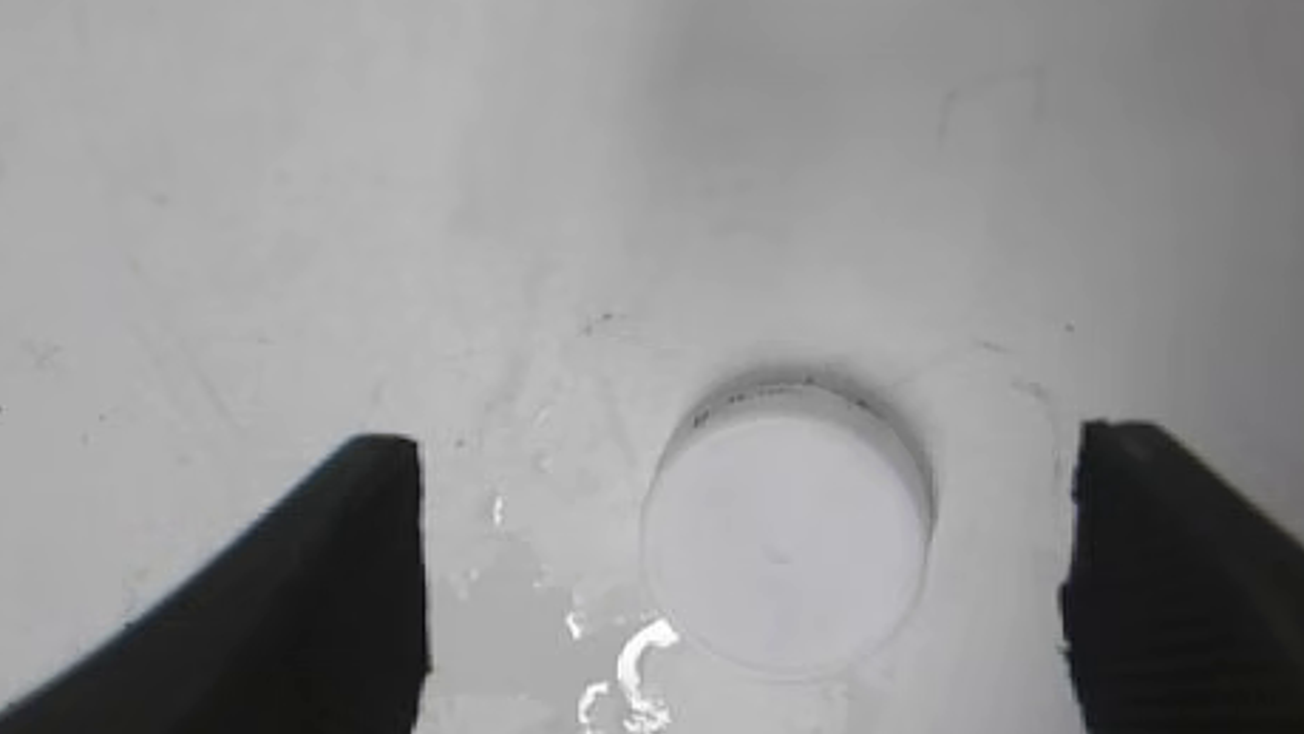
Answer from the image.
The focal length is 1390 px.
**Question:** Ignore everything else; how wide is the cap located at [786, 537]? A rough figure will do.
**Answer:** 4 centimeters

